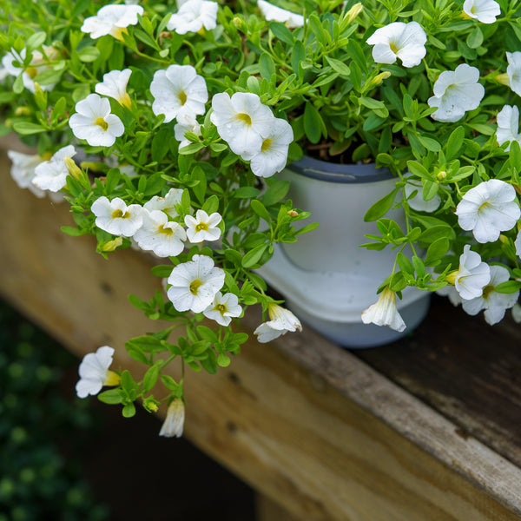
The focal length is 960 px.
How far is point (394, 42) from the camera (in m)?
0.47
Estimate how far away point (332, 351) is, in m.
0.59
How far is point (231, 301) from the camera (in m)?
0.47
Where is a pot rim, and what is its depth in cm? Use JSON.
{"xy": [339, 171], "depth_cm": 52.9}
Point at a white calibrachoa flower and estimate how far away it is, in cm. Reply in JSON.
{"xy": [488, 210], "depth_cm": 46.6}
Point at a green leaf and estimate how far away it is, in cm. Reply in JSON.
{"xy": [380, 207], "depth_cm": 50.9}
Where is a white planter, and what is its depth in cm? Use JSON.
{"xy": [338, 254], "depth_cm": 57.9}
